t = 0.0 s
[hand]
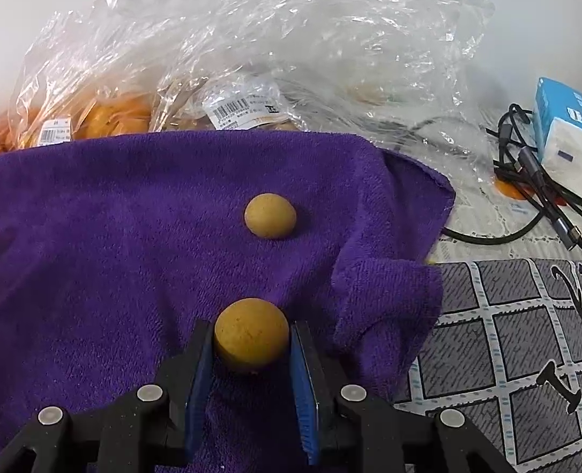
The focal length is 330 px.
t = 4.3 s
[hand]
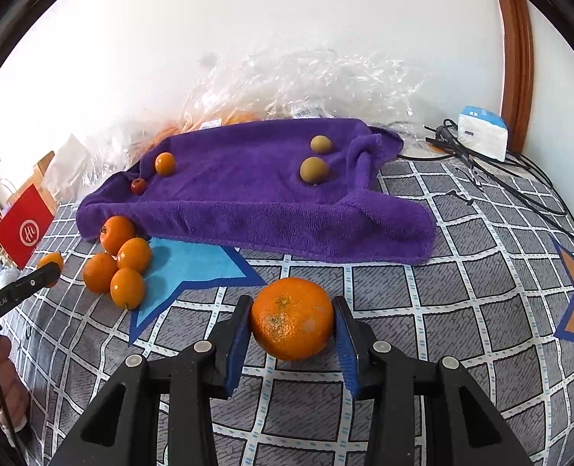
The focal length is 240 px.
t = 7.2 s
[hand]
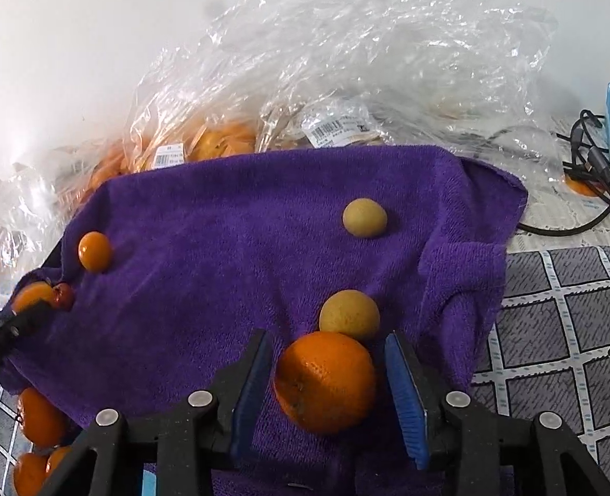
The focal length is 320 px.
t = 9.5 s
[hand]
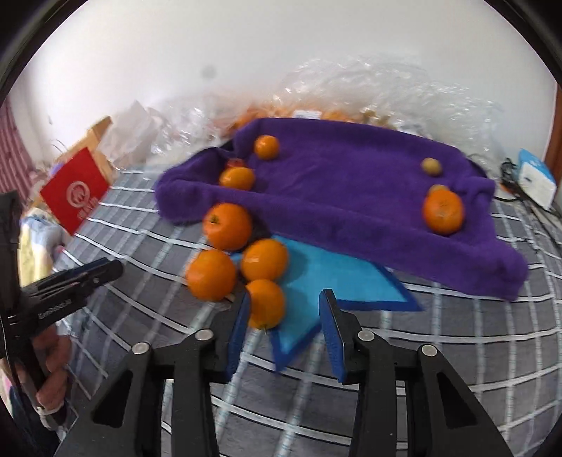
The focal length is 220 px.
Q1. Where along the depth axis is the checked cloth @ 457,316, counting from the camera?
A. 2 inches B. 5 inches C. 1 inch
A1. B

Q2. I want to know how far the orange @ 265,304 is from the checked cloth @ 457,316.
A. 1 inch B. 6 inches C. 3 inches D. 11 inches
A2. B

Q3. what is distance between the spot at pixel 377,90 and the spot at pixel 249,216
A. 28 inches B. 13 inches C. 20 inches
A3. B

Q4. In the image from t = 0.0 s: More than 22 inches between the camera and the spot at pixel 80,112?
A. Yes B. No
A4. B

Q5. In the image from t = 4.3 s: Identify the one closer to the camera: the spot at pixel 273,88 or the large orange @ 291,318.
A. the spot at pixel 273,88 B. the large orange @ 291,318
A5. B

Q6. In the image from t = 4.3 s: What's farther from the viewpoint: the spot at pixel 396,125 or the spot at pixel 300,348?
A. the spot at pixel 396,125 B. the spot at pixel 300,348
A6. A

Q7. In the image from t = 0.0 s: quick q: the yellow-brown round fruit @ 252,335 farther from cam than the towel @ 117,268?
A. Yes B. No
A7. B

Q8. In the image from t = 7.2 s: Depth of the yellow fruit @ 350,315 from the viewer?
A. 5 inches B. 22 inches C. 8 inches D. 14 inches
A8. A

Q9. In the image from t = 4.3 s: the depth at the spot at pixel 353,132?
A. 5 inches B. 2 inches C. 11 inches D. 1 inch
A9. C

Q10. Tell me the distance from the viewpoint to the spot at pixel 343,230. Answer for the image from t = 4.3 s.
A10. 6 inches

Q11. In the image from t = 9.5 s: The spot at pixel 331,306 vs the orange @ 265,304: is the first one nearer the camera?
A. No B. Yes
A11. B

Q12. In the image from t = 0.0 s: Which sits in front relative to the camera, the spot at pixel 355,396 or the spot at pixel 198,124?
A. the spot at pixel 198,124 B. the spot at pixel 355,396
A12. B

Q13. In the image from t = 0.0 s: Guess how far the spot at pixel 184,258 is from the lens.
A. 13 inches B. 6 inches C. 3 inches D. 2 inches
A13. B

